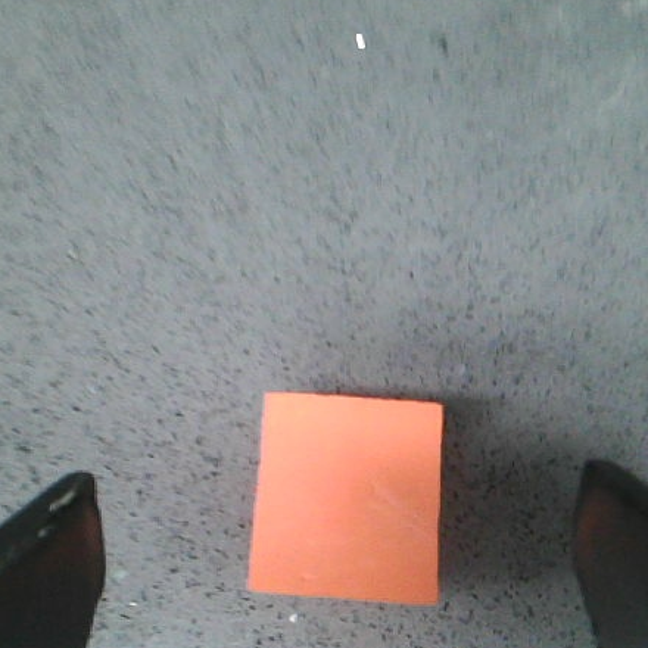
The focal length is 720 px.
| camera depth of the orange cube | 0.229 metres |
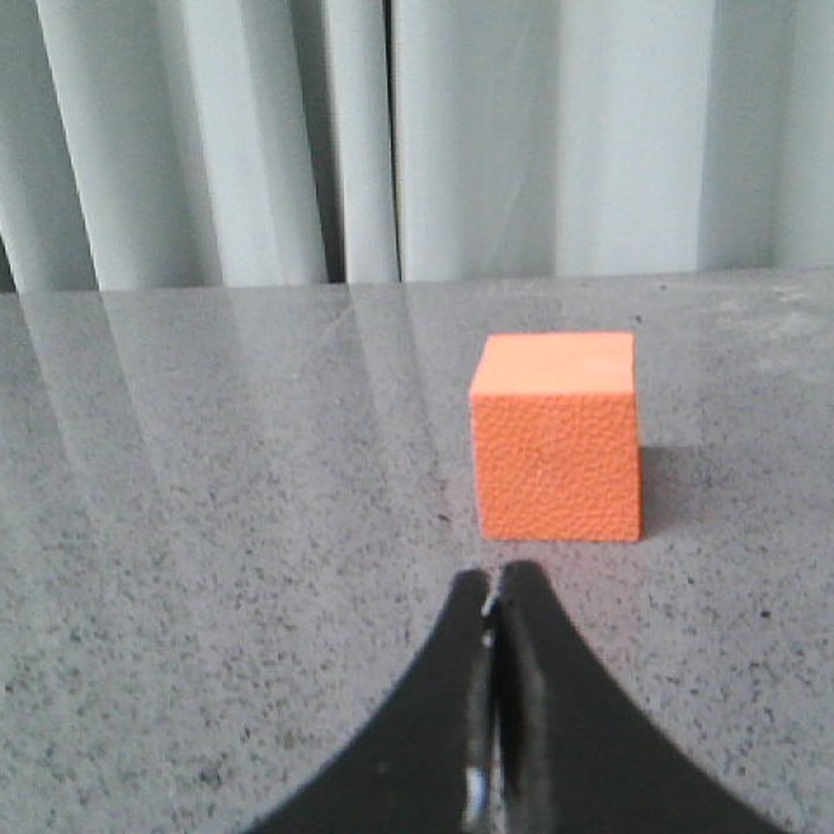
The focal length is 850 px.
| camera depth of the orange cube | 0.294 metres |
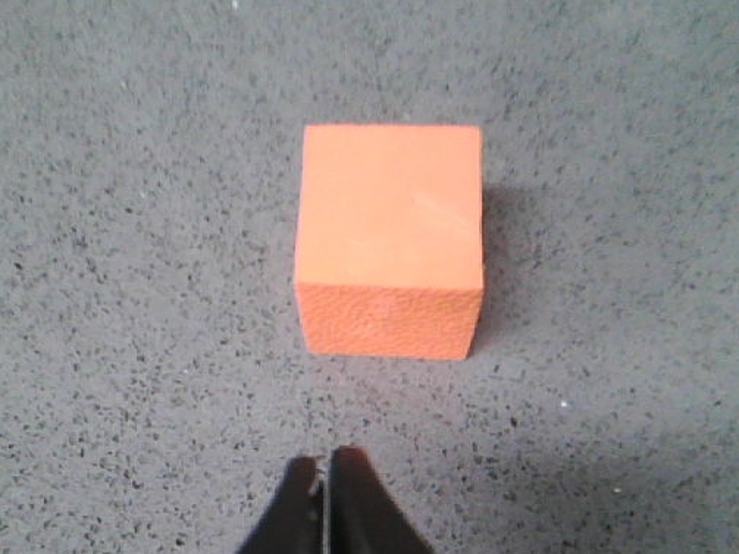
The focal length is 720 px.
| camera depth of the orange cube | 0.226 metres |
